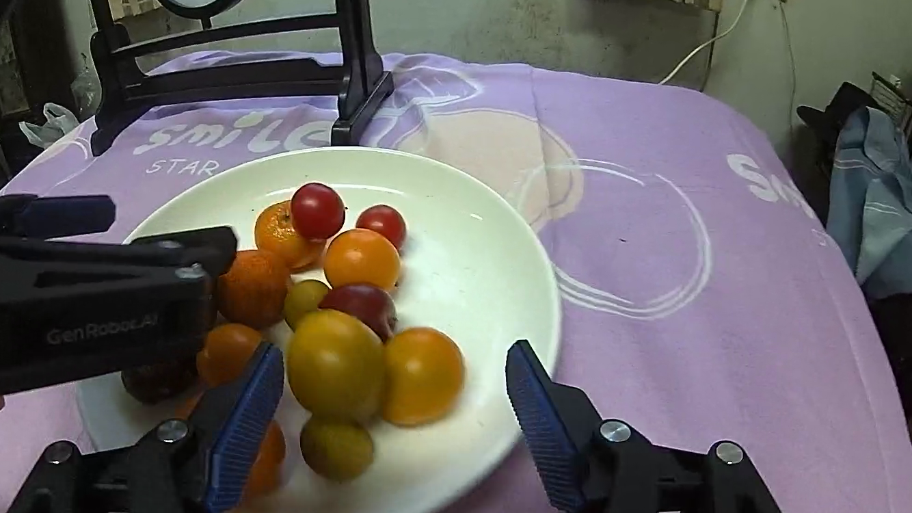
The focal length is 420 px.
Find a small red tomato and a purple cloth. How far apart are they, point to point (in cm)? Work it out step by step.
Small red tomato: at (384, 220), depth ≈ 23.9 cm
Purple cloth: at (718, 316), depth ≈ 18.8 cm
Gap in the image plane ≈ 20.1 cm
Depth gap = 23.9 - 18.8 = 5.1 cm
Total distance = √(gap in the image plane² + depth gap²) = √(20.1² + 5.1²) = 20.7 cm
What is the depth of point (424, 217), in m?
0.266
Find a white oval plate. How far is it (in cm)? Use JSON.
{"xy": [479, 282], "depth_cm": 22.6}
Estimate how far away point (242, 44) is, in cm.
101.9
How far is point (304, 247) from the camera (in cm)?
23.2
